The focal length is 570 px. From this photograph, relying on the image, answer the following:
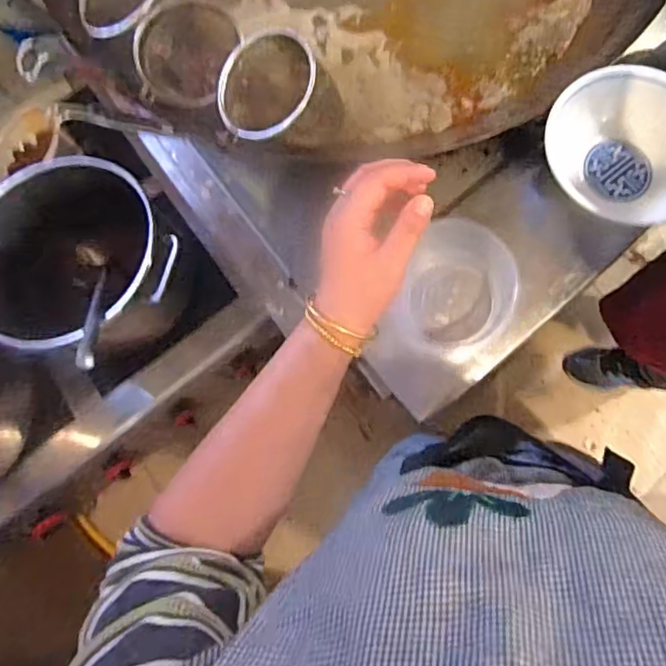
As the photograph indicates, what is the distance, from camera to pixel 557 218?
653 mm

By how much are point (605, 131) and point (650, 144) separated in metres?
0.06

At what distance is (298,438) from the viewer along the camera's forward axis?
18.48 inches

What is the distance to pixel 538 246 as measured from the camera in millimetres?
669

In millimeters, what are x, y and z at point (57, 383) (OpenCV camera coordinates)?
(-447, 70, 1104)

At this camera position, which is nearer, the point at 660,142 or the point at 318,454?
the point at 660,142

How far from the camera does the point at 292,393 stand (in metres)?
0.45

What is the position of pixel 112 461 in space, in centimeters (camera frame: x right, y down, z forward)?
(-38.5, 21.9, 120.8)

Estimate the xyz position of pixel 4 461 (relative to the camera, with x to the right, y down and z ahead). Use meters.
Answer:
(-0.521, 0.194, 1.117)

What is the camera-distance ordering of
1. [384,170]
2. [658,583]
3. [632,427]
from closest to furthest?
[658,583], [384,170], [632,427]

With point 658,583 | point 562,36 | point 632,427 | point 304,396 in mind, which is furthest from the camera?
point 632,427

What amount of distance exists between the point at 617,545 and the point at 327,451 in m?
1.13

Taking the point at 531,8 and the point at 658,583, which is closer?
the point at 658,583

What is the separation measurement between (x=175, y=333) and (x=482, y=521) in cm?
89.9

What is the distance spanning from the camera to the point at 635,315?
90.7 cm

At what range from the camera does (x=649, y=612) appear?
0.26 m

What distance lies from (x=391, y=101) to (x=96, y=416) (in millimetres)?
770

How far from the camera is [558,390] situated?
1372mm

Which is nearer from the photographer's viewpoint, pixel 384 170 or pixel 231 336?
pixel 384 170

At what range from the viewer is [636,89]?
0.59 meters

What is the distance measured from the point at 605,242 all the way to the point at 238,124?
19.23 inches

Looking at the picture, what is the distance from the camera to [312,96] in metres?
0.65

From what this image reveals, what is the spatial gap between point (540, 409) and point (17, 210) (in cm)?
113.9
